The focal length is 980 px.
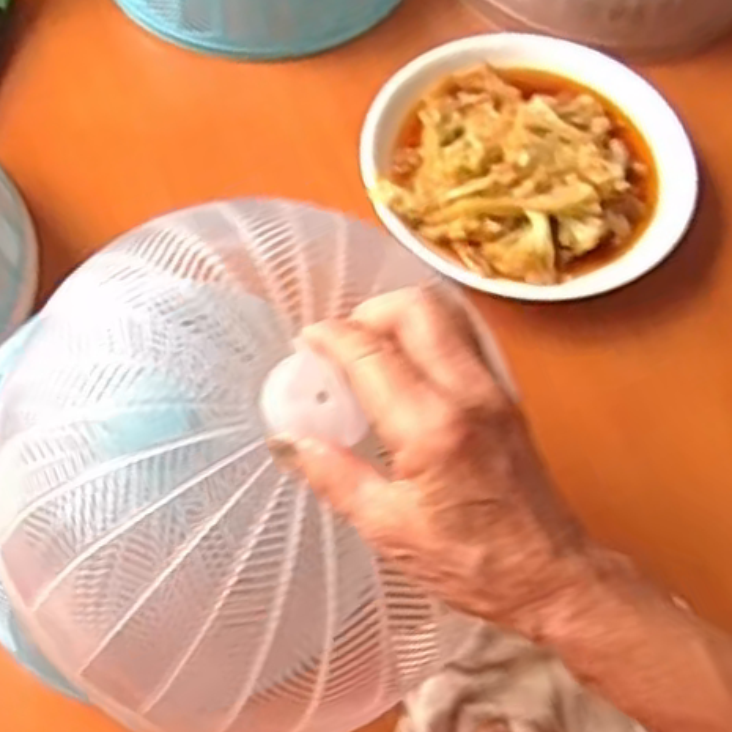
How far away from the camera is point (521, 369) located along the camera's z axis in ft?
1.977

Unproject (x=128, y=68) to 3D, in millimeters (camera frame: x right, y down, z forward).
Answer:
(-174, -212, 716)

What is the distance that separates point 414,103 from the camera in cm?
68.0

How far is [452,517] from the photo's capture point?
0.318 m

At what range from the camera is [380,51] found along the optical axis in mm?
742

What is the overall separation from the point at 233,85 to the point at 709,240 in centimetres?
33.6

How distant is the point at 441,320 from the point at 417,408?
4.2 centimetres

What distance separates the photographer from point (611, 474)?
23.22 inches

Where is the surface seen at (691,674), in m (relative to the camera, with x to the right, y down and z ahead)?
(0.100, 0.097, 0.314)

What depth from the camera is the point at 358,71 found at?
28.63 inches

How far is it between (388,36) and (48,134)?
0.259m

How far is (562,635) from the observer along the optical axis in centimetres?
32.1

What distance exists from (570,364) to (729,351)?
0.101 metres

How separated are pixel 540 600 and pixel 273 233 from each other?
18.2 cm

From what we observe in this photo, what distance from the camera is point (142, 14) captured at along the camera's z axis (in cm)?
71.8

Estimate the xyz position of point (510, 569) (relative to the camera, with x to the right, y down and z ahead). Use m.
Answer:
(0.045, 0.065, 0.316)

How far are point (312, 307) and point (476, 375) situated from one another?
8.7 cm

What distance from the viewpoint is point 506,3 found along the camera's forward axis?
0.738 meters
